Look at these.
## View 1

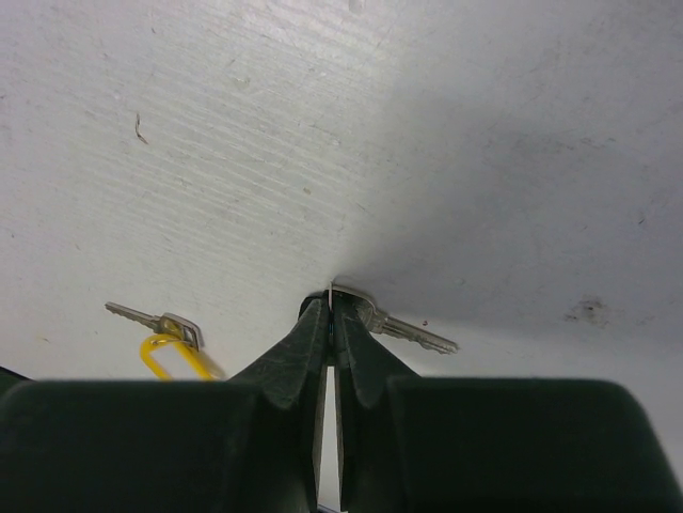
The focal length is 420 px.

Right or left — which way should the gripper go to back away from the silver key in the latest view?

right

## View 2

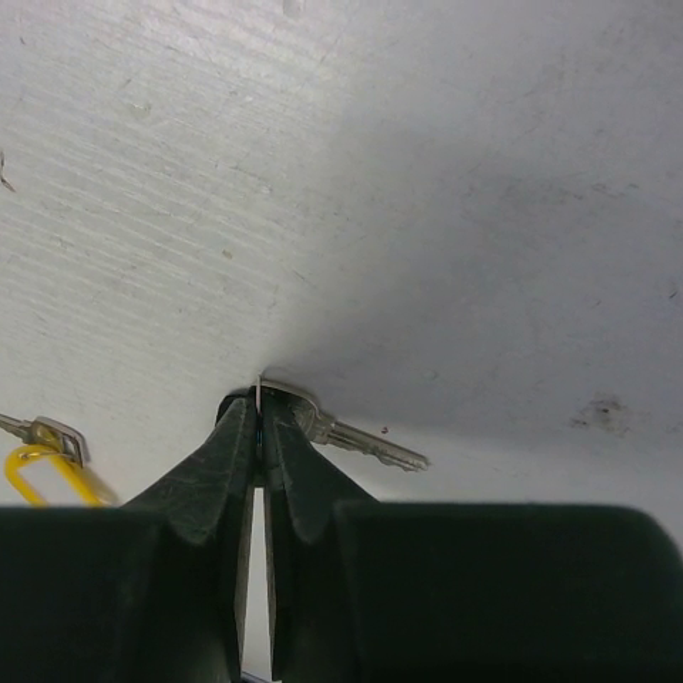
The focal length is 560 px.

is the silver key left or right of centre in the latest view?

left

